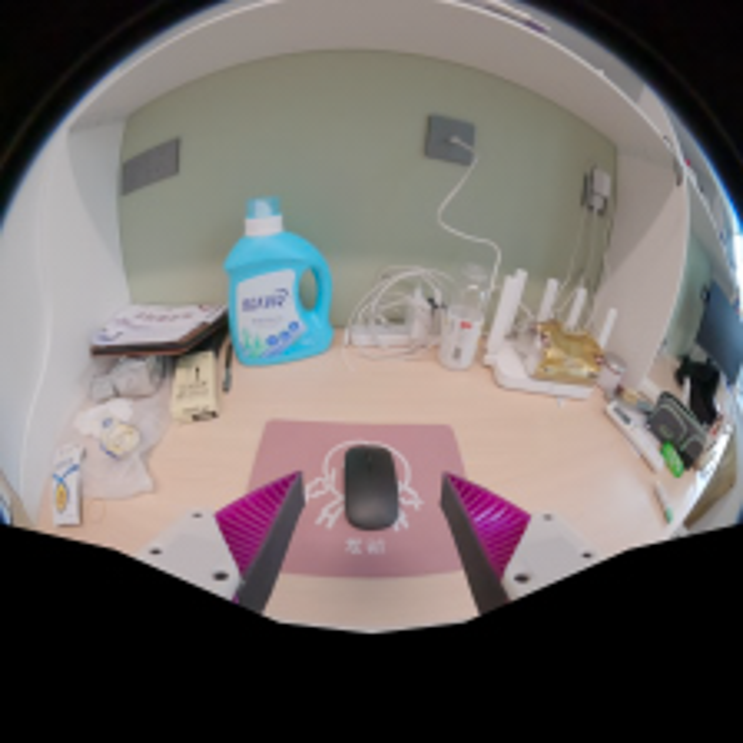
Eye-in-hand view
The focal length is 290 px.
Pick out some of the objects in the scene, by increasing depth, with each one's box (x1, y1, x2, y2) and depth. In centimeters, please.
pink mouse pad: [249, 421, 464, 577]; 26.1 cm
black computer mouse: [345, 444, 398, 531]; 30.6 cm
beige tissue pack: [169, 352, 219, 421]; 37.6 cm
stacked notebook: [90, 305, 226, 355]; 42.0 cm
blue detergent bottle: [226, 199, 332, 365]; 43.6 cm
gold foil package: [524, 322, 604, 388]; 43.6 cm
clear plastic bottle: [438, 262, 488, 372]; 45.0 cm
white power strip: [348, 325, 411, 348]; 54.2 cm

